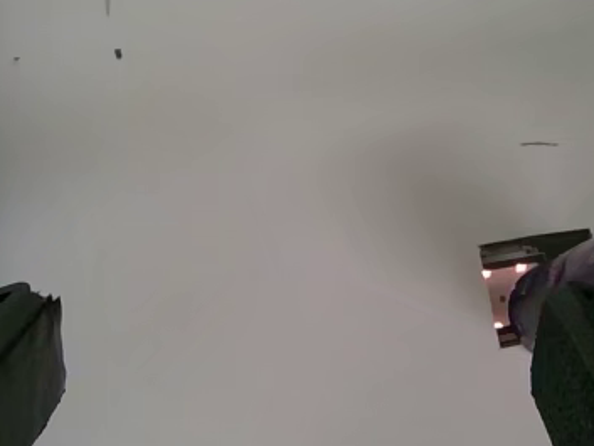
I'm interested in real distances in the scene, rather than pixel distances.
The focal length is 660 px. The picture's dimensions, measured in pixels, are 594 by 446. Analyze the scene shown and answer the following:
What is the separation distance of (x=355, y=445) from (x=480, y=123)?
0.20 metres

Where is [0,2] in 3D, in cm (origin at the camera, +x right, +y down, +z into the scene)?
(-17.5, -13.0, 40.4)

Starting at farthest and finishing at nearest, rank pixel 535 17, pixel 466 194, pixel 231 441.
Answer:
pixel 535 17 > pixel 466 194 > pixel 231 441

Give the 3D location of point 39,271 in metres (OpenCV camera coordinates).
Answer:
(-0.141, 0.027, 0.369)

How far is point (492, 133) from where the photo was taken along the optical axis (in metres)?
0.39

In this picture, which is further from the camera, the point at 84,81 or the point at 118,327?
the point at 84,81

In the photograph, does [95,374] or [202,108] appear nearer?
[95,374]

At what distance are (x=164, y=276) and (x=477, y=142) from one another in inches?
7.88

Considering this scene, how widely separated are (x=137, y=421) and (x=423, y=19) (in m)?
0.29

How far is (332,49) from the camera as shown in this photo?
1.324 feet

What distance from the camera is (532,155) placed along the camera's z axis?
392 millimetres

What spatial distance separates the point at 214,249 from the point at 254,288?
32 mm

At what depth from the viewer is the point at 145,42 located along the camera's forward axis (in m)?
0.40

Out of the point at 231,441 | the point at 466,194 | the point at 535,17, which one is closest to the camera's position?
the point at 231,441

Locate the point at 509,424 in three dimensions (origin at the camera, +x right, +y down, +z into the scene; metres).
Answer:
(0.118, 0.113, 0.355)

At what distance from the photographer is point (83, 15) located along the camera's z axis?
0.40m

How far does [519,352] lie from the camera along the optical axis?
1.195 feet

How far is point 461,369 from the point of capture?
14.24 inches

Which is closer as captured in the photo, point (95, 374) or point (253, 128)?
point (95, 374)

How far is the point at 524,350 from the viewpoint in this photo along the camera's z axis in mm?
364

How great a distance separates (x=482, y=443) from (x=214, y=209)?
0.20 metres

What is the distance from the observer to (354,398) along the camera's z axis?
0.36 meters

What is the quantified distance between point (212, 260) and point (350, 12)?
175 millimetres
